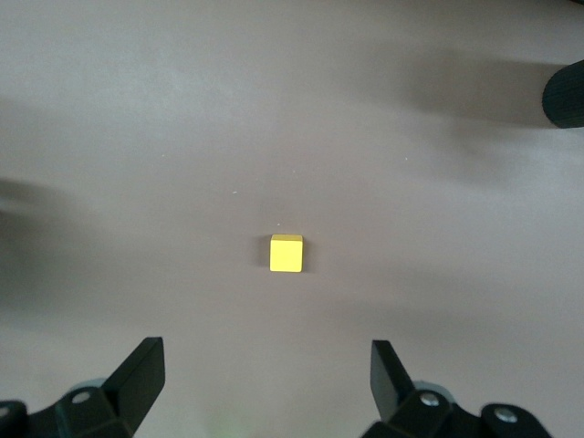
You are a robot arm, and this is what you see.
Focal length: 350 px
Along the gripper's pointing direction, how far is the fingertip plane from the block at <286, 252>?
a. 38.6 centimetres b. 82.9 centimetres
a
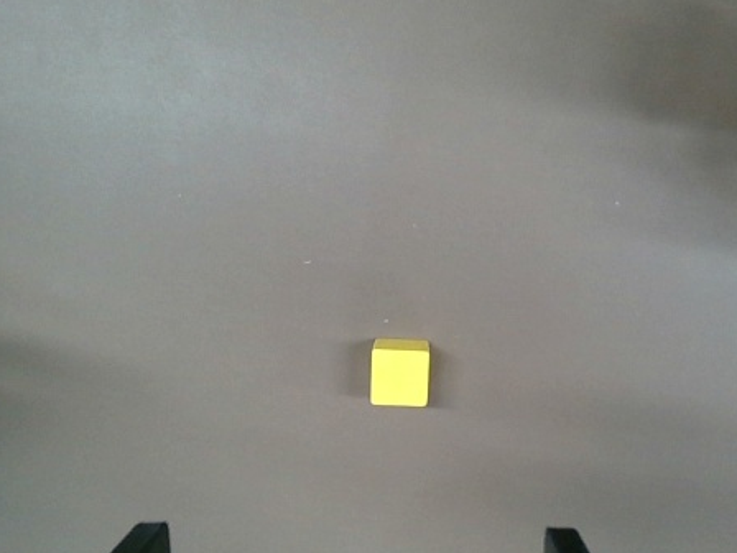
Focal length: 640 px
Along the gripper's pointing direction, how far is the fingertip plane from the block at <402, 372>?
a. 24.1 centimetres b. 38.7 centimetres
b
